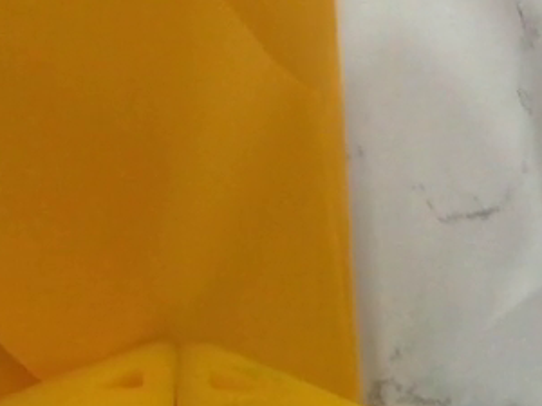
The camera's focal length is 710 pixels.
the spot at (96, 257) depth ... 81 mm
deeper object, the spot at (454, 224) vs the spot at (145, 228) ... the spot at (454, 224)
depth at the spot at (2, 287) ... 74 mm
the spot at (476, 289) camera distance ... 143 mm
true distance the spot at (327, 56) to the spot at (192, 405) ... 50 mm
